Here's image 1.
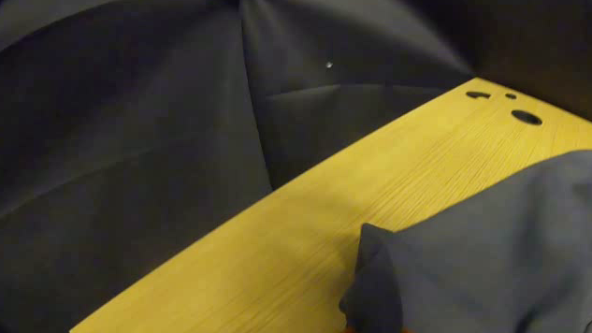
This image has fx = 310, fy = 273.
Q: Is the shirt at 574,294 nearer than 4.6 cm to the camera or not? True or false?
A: False.
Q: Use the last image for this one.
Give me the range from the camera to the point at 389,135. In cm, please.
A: 33.4 cm.
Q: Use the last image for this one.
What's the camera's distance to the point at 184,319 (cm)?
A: 16.6 cm.
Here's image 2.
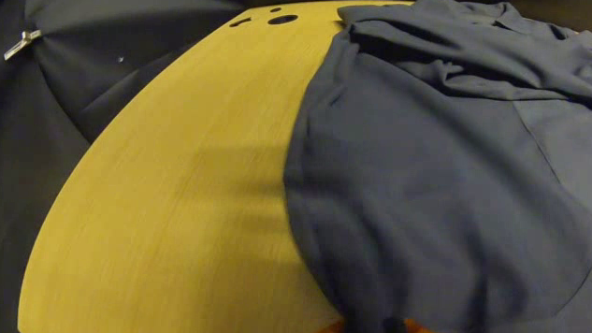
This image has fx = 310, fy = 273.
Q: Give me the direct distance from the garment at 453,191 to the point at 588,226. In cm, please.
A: 9.9 cm.
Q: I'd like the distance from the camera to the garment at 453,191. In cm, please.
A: 16.8 cm.
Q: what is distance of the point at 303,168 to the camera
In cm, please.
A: 20.7 cm.
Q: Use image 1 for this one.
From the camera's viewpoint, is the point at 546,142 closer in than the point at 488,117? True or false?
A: True.
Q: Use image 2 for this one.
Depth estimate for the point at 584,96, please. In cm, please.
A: 18.5 cm.
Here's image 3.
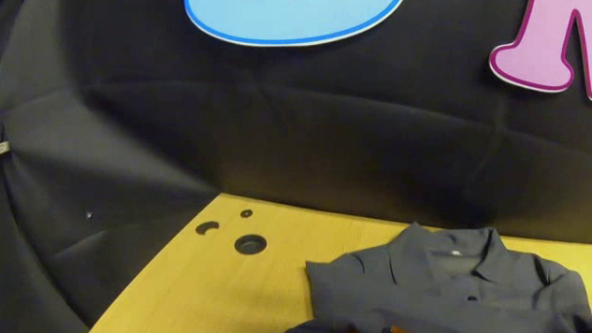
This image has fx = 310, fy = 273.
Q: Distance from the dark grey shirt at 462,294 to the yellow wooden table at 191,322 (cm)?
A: 37.4 cm.
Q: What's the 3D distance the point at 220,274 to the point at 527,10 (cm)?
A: 55.6 cm.
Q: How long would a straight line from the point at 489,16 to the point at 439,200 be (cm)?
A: 32.0 cm.
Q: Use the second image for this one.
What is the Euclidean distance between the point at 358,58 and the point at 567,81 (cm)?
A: 22.5 cm.
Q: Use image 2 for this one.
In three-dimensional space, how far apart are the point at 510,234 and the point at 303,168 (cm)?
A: 14.2 cm.
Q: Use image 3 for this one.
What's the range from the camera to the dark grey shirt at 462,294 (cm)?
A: 33.2 cm.
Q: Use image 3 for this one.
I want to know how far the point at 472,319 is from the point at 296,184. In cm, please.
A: 36.3 cm.
